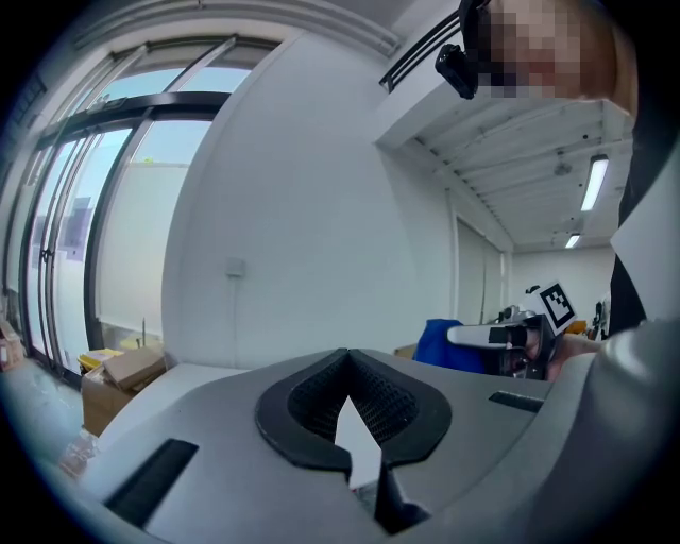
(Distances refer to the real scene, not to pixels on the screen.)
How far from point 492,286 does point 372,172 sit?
142.47 inches

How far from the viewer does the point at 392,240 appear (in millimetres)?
1148

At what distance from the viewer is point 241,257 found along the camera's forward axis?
71.4cm

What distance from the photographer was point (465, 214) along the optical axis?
2.030m

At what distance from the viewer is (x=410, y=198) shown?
127.5 cm

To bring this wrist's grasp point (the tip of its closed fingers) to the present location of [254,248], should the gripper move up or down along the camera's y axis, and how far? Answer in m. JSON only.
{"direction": "up", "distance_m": 0.161}

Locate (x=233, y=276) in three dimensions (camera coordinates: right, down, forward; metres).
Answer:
(-0.536, 0.036, 0.693)

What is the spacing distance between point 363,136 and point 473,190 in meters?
1.771

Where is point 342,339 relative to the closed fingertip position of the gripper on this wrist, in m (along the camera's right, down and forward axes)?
(-0.011, 0.380, 0.831)

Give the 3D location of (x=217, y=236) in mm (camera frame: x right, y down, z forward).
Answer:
(-614, -161, 657)

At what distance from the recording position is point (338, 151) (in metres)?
0.969

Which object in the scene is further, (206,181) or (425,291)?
(425,291)

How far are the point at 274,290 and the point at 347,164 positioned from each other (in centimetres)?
95.2

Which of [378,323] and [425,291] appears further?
[425,291]

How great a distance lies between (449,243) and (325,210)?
4.700 feet

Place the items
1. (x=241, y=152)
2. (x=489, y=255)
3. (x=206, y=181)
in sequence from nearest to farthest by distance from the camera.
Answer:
(x=206, y=181), (x=241, y=152), (x=489, y=255)

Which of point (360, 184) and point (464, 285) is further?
point (464, 285)

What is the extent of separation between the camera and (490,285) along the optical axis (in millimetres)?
2669

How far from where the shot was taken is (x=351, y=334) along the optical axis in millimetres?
968

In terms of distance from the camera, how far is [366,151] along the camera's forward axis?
3.539ft

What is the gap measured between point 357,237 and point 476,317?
2.779 meters

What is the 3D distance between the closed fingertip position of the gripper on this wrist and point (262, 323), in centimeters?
79.3

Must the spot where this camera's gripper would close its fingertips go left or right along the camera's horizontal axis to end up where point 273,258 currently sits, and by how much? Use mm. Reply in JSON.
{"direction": "left", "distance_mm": 365}

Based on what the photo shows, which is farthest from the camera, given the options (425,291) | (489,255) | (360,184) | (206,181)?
(489,255)

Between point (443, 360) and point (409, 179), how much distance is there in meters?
1.546

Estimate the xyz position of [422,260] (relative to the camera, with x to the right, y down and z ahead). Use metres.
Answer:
(0.686, -0.074, 1.307)

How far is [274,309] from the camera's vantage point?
0.776m
